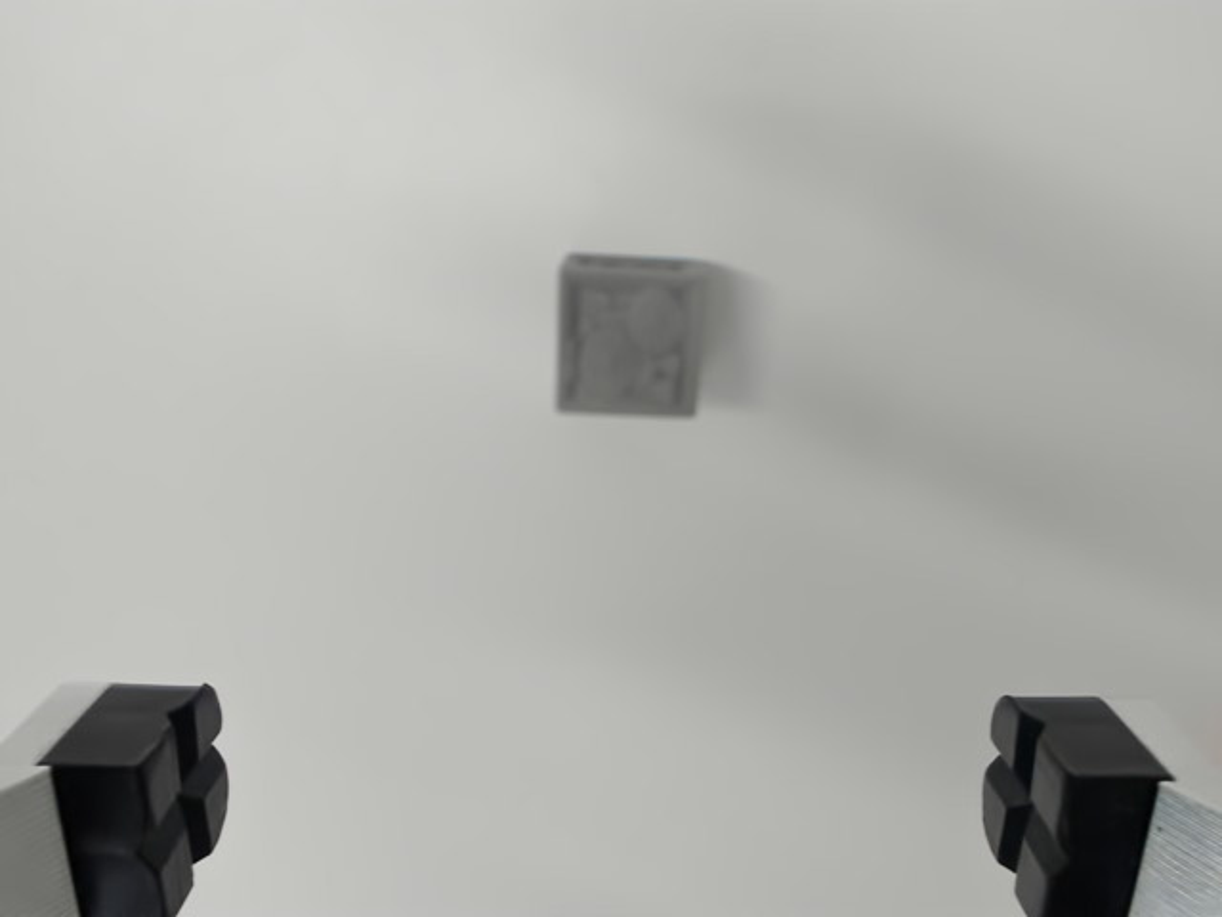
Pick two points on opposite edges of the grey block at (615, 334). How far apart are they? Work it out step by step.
Actual span ≈ 5.2 cm
Opposite edges: (561, 331), (700, 339)
Span in pixels = √((700 - 561)² + (339 - 331)²) = 139 px
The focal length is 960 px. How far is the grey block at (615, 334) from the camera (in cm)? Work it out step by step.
Depth = focal length · actual span / span in pixels = 960 · 5.2 / 139 = 35.9 cm
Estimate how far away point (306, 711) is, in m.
0.460
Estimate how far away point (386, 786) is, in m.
0.470
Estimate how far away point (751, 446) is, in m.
0.420
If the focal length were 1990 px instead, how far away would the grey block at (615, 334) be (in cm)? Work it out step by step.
Depth = focal length · actual span / span in pixels = 1990 · 5.2 / 139 = 74.4 cm
